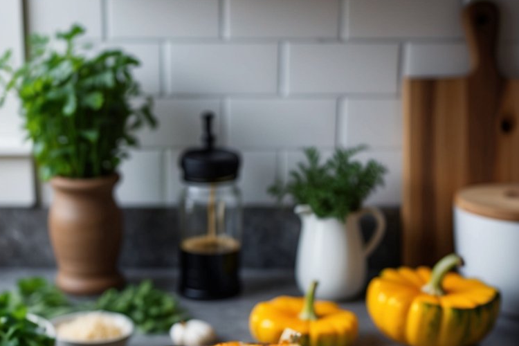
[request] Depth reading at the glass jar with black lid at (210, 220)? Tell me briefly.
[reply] The depth is 1.63 meters.
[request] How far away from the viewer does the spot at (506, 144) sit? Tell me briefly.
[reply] I'd estimate 1.65 meters.
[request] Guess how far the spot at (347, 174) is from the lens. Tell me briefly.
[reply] Roughly 1.56 meters from the viewpoint.
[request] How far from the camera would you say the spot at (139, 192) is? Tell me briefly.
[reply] Roughly 1.70 meters from the viewpoint.
